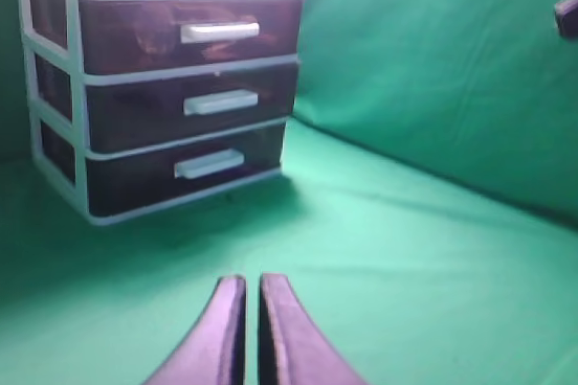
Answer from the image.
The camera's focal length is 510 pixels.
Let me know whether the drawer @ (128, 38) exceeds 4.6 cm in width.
Yes
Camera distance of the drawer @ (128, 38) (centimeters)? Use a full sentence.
The drawer @ (128, 38) appears at a camera distance of 58.7 cm.
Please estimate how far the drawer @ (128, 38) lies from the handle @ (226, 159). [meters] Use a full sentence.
The straight-line distance between the drawer @ (128, 38) and the handle @ (226, 159) is 0.235 m.
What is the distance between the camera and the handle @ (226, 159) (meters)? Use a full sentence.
The handle @ (226, 159) is at a depth of 0.750 m.
